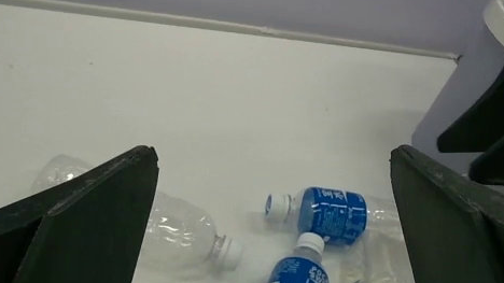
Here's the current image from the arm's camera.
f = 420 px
Q: do the fingertips undershoot the blue-labelled bottle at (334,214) when the gripper goes 0.2 m forward?
A. No
B. Yes
A: A
Q: Looking at the picture, are the fingertips to the right or to the left of the blue-labelled bottle?
A. left
B. right
A: A
